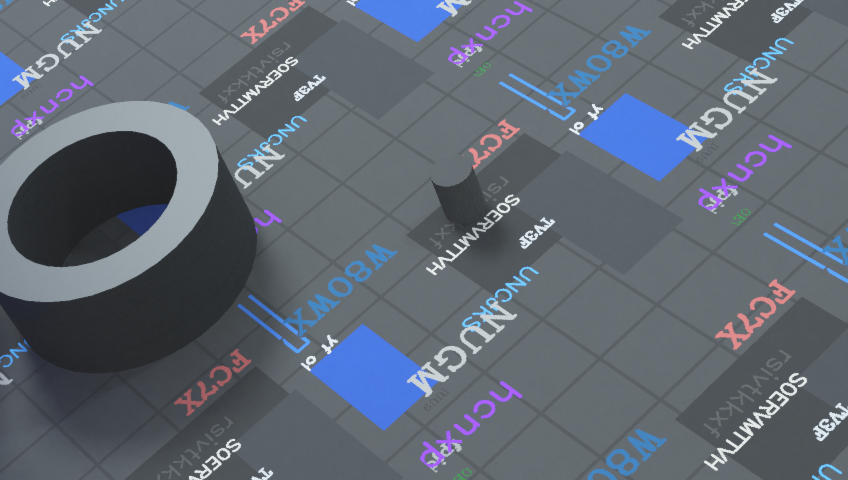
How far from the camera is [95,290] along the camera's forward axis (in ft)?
2.378

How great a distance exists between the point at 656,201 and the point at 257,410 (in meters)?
0.181

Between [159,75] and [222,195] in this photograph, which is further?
[159,75]

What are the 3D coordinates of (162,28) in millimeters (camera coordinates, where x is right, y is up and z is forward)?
(-130, 105, 904)

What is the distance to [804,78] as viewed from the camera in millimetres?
763

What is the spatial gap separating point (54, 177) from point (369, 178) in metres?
0.137

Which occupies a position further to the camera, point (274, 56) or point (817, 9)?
point (274, 56)

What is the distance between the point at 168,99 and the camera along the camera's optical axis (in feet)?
2.845

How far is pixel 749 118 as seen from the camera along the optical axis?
756 mm

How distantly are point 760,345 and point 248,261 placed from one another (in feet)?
0.732

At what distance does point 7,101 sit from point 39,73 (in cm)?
2.2

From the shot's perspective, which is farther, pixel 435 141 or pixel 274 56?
pixel 274 56

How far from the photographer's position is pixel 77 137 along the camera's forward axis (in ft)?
2.593

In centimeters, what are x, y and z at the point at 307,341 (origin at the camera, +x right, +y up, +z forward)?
(-4.7, -4.1, 74.2)

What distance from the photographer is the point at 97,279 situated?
729 millimetres

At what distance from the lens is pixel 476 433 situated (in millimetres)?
688

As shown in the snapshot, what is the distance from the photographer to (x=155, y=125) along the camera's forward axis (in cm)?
78.1
